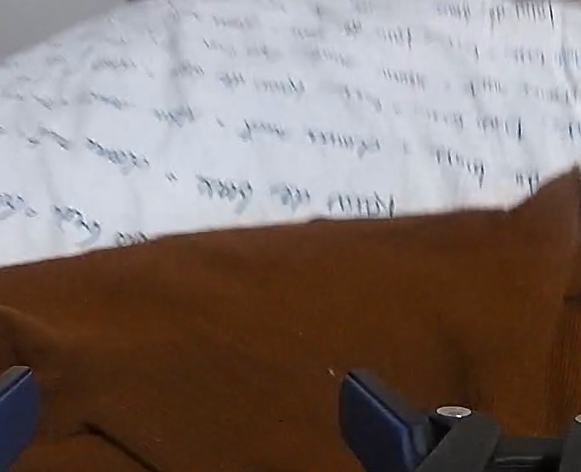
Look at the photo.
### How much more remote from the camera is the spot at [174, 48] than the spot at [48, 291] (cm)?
25.3

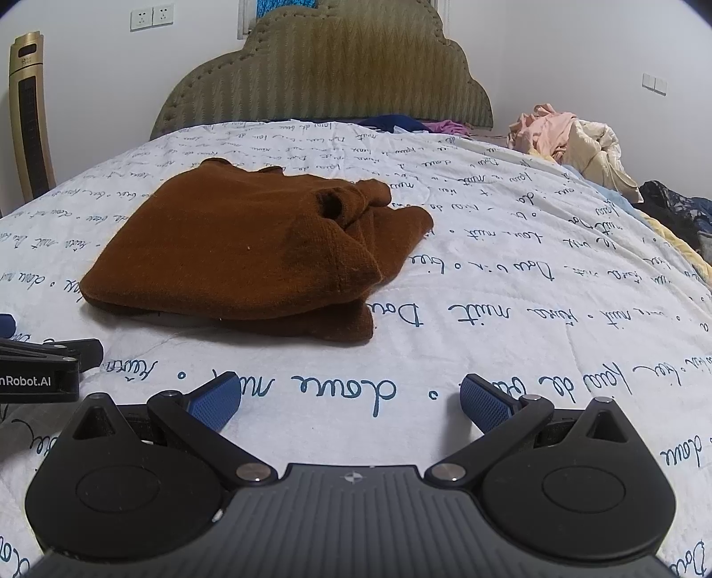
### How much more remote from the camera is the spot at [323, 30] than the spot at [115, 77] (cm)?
31.6

